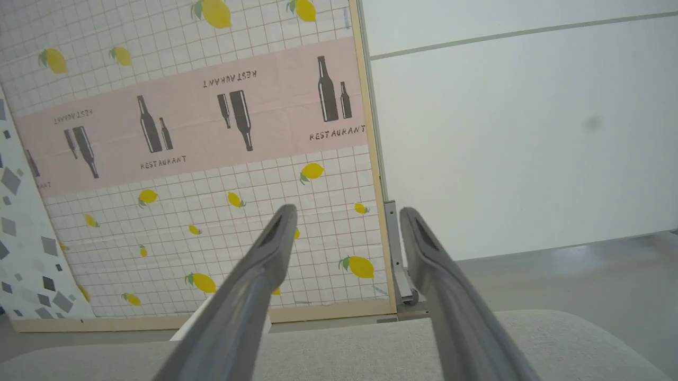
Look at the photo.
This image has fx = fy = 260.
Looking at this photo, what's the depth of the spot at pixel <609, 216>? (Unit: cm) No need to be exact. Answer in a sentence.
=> From the lens, the spot at pixel <609, 216> is about 95 centimetres away.
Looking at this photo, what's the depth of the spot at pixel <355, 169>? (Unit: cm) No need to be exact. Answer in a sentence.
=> From the lens, the spot at pixel <355, 169> is about 81 centimetres away.
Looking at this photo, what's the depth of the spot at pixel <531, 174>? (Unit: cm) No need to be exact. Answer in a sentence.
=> From the lens, the spot at pixel <531, 174> is about 94 centimetres away.
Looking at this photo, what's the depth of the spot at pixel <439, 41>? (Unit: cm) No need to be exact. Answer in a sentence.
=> From the lens, the spot at pixel <439, 41> is about 87 centimetres away.
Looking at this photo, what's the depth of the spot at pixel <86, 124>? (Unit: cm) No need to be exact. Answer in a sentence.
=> From the lens, the spot at pixel <86, 124> is about 85 centimetres away.
